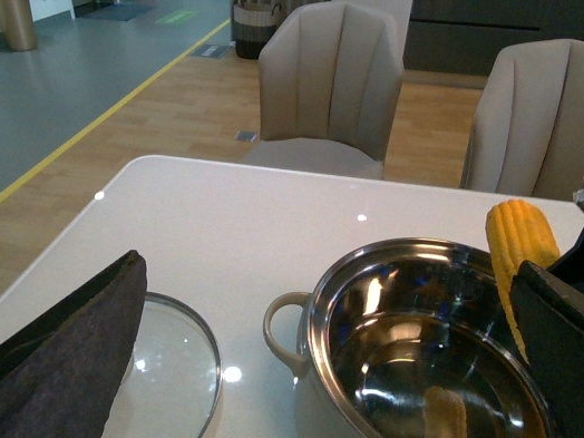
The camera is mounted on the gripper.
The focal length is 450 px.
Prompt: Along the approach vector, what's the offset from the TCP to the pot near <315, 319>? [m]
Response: about 0.18 meters

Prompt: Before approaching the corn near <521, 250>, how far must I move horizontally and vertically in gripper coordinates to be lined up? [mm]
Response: right 141 millimeters and down 112 millimeters

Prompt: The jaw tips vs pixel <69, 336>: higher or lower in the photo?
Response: higher

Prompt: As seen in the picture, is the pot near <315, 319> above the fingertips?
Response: no

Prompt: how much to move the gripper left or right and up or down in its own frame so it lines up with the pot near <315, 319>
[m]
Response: right 0.02 meters and down 0.22 meters

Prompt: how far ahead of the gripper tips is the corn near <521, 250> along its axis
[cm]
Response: about 14 centimeters

